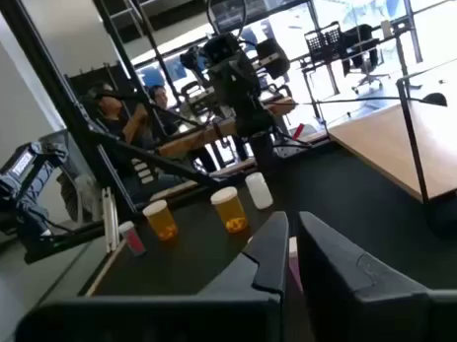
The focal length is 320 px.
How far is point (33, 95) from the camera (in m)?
2.748
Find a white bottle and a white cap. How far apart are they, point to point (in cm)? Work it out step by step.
White bottle: at (256, 182), depth ≈ 59.5 cm
White cap: at (225, 194), depth ≈ 55.1 cm
Difference in the image plane ≈ 5.4 cm
Depth difference = 59.5 - 55.1 = 4.4 cm
Distance = sqrt(difference in the image plane^2 + depth difference^2) = sqrt(5.4^2 + 4.4^2) = 7.0 cm
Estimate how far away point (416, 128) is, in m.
0.557
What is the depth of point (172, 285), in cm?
47.0
